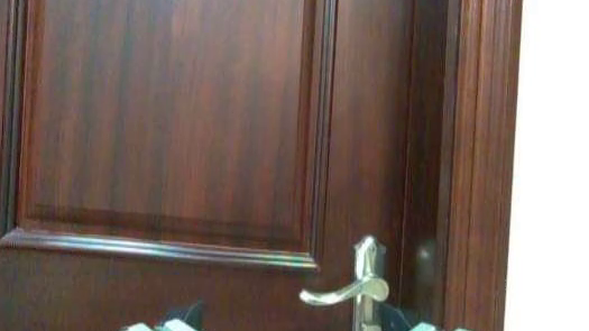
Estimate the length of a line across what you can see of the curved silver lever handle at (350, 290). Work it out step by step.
Actual size ≈ 12.4 cm
Edges: (299, 295), (388, 287)
Size in pixels = √((388 - 299)² + (295 - 287)²) = 89 px
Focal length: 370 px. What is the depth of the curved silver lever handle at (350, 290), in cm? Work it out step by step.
Depth = focal length · actual size / size in pixels = 370 · 12.4 / 89 = 51.6 cm
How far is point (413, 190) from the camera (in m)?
0.49
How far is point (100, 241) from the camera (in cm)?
49.7
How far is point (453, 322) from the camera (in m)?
0.42
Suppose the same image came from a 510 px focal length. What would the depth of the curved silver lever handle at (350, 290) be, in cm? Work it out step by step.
Depth = focal length · actual size / size in pixels = 510 · 12.4 / 89 = 71.1 cm
